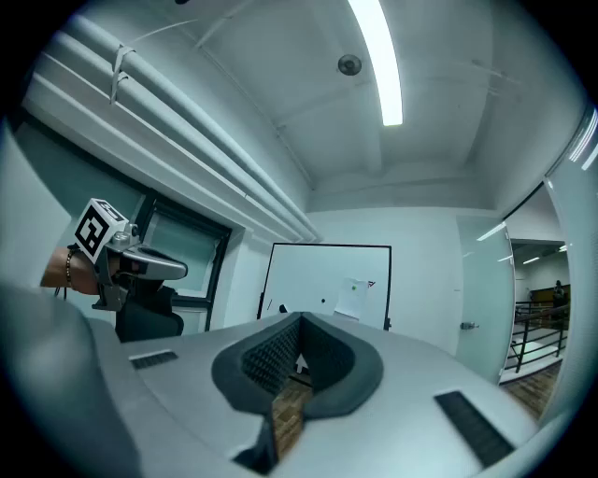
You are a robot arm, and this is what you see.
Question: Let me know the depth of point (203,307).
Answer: I'd estimate 1.31 m.

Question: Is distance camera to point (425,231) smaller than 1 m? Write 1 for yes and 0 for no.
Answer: 0

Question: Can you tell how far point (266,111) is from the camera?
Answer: Approximately 1.50 m.

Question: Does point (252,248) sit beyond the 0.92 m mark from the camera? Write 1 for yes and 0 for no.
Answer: 1

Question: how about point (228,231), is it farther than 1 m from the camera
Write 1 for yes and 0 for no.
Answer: 1

